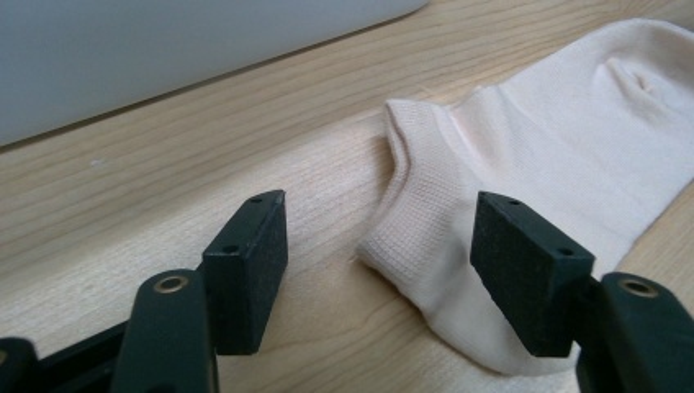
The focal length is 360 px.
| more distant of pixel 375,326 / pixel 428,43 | Pixel 428,43 |
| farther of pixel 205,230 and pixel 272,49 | Pixel 272,49 |
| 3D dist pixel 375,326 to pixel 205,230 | 5.8 centimeters |
